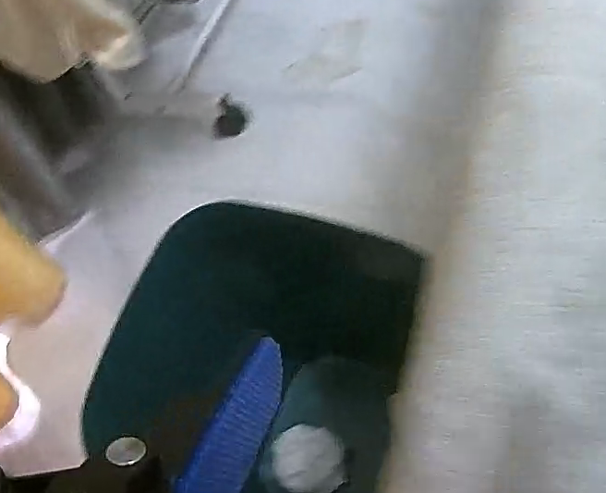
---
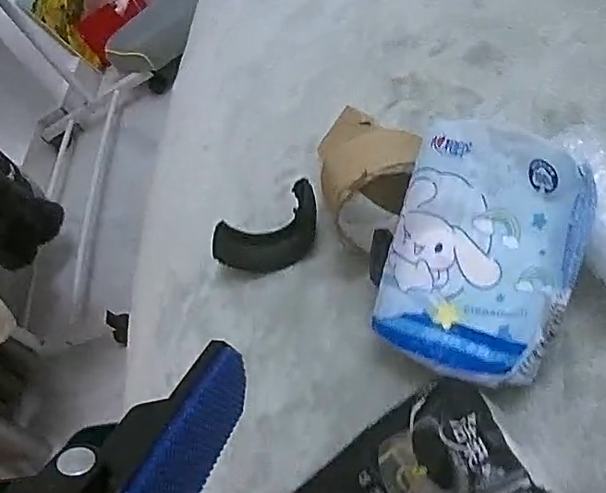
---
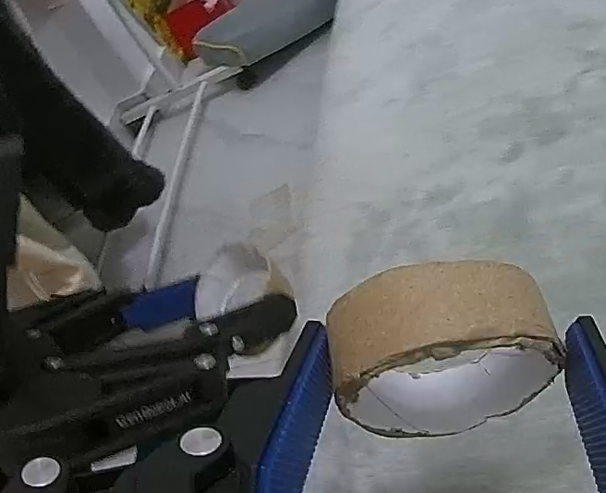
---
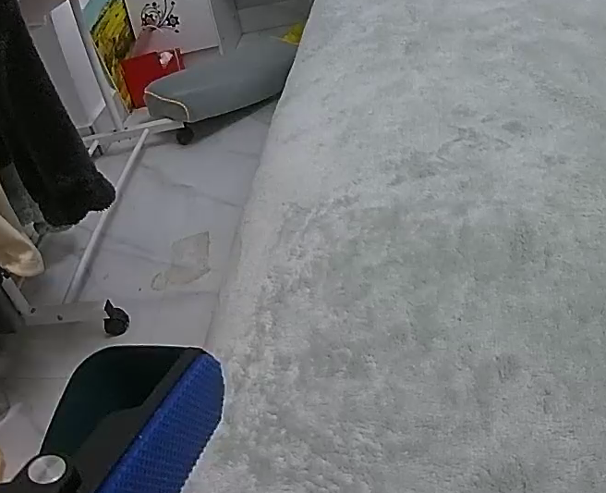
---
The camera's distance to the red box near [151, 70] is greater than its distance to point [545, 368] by one hundred forty-four centimetres.
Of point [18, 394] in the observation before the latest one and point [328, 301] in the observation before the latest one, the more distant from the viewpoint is point [328, 301] in the observation before the latest one.
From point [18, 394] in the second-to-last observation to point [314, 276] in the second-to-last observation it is seventeen centimetres.
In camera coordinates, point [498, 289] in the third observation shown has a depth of ten centimetres.
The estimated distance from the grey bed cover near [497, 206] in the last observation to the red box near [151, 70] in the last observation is one hundred fifty-seven centimetres.
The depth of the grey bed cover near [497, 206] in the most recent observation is thirty-seven centimetres.
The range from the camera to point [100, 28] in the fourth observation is one hundred fifty-seven centimetres.
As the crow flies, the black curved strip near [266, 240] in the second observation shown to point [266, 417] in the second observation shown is eight centimetres.
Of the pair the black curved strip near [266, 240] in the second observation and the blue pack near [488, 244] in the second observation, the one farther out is the black curved strip.
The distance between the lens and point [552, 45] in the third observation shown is twenty-nine centimetres.
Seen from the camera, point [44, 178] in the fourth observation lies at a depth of seventy-five centimetres.
